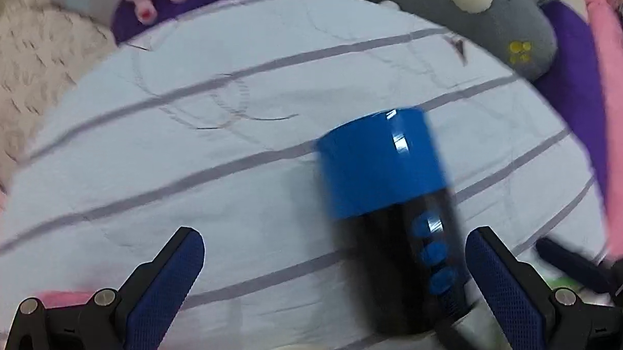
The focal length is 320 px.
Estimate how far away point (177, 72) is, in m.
0.196
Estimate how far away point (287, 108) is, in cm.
20.1
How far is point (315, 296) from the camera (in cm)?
16.6
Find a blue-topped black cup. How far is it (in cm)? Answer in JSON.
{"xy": [389, 200], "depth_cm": 13.5}
